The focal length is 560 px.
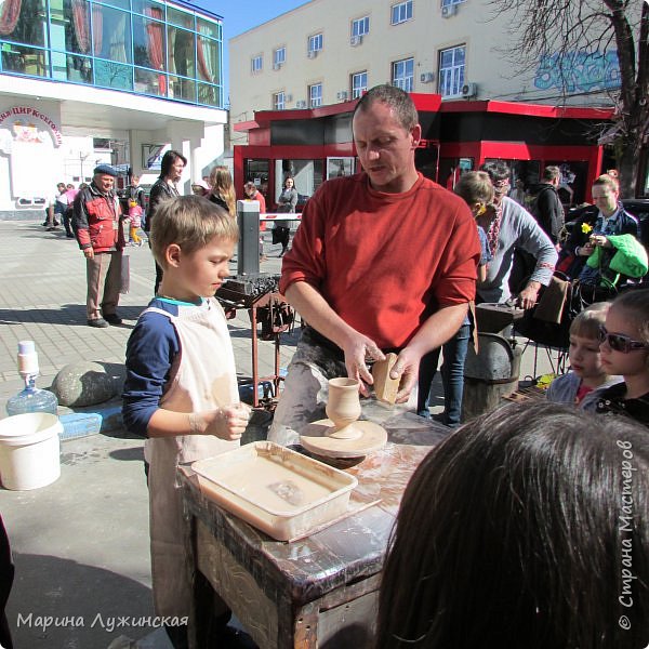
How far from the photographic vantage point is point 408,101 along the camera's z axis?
2090mm

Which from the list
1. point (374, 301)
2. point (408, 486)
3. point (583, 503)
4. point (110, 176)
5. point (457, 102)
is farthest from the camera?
point (457, 102)

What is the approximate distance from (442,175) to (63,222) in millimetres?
12335

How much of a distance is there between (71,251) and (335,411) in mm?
13230

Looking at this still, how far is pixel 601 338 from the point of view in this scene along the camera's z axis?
222 centimetres

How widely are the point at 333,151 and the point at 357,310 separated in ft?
52.6

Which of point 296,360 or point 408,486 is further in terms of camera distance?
point 296,360

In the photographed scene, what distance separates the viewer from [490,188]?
3889 millimetres

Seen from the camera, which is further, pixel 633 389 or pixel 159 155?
pixel 159 155

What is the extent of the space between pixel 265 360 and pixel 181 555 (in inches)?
149

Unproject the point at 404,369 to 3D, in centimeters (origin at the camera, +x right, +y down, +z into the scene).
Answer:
(28, 16, 197)

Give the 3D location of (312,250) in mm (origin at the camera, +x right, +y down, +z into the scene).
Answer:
(-50, -296, 2250)

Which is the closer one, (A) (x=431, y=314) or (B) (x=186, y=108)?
(A) (x=431, y=314)

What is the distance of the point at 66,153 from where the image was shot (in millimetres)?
21406

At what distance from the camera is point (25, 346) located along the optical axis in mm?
3363

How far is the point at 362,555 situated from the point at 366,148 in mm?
1457

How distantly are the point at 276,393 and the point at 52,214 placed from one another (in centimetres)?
1642

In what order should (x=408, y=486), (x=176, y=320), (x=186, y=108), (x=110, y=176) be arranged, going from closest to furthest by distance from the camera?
(x=408, y=486) < (x=176, y=320) < (x=110, y=176) < (x=186, y=108)

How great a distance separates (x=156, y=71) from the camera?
21.8 meters

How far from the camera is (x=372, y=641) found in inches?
33.1

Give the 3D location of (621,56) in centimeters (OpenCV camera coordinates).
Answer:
(511, -460, 970)

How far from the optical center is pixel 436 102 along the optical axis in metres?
13.9

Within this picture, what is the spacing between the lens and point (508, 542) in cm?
65
